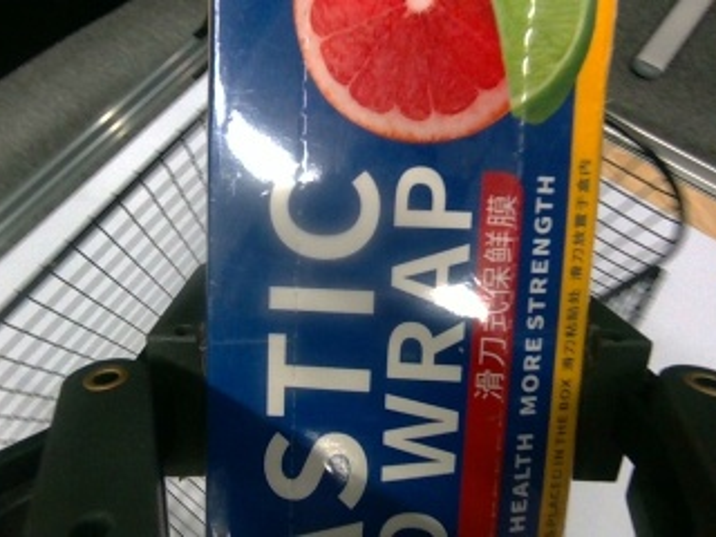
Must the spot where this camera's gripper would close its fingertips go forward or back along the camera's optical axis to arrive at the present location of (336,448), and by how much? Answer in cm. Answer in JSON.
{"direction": "back", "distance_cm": 5.5}

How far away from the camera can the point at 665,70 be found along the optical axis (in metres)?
1.149

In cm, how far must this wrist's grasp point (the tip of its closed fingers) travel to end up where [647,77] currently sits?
129.5

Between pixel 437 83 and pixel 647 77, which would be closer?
pixel 437 83

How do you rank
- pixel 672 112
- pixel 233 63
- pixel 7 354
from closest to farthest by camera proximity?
pixel 233 63 → pixel 7 354 → pixel 672 112

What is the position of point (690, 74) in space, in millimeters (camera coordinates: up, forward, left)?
(437, 1144, -746)

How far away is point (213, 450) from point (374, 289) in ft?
0.093

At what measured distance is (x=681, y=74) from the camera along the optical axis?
45.09 inches

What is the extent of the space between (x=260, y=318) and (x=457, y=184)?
2.7cm

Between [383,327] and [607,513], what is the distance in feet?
1.041

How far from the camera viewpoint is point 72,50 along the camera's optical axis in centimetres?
104.2

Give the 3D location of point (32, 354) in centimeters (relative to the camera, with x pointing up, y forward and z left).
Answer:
(-5.7, 30.6, 21.6)

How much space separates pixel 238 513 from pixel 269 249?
34mm

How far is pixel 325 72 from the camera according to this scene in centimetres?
5.2

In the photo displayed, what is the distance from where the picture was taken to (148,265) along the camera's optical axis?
32.8 cm

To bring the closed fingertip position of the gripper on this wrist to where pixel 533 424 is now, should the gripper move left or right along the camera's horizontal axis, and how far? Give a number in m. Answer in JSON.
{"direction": "right", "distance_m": 0.020}

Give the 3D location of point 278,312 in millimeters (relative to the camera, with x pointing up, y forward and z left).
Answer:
(-5, 56, 9)

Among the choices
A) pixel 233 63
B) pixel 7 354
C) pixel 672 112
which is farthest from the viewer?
pixel 672 112

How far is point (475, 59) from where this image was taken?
0.172ft

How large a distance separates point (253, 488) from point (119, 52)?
4.069ft

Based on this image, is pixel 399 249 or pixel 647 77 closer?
pixel 399 249

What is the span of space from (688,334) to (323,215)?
0.370 meters

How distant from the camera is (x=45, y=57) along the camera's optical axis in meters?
1.024

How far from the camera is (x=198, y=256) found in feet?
1.087

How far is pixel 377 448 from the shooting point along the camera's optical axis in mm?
58

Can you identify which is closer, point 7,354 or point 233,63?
point 233,63

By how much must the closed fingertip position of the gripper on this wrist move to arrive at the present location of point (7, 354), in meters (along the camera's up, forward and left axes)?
(-0.051, 0.192, 0.233)
